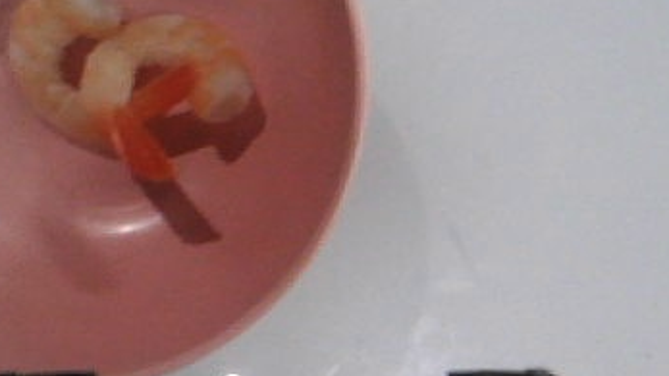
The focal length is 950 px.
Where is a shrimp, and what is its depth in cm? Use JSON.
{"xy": [105, 114], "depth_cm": 24.2}
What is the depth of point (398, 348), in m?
0.268
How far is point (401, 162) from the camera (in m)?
0.269
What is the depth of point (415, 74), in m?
0.269
